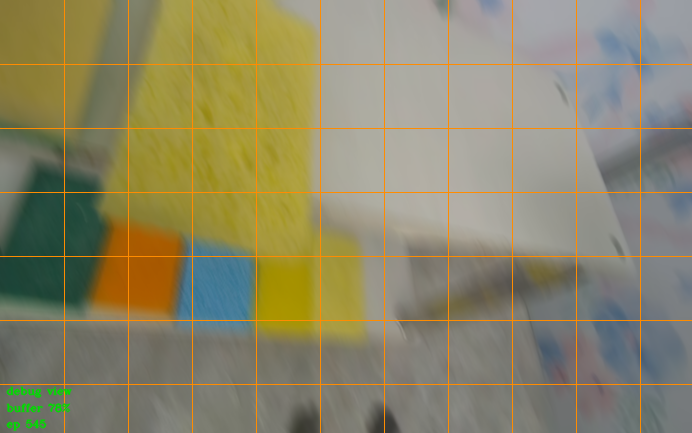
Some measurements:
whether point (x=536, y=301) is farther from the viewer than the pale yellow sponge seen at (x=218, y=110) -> Yep
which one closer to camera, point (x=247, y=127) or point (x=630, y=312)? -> Point (x=247, y=127)
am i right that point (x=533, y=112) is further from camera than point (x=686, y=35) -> Nope
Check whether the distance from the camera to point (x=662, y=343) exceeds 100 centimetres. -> Nope
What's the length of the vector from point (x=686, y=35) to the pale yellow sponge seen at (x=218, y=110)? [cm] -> 66.3 centimetres
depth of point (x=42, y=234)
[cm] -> 36.5 centimetres
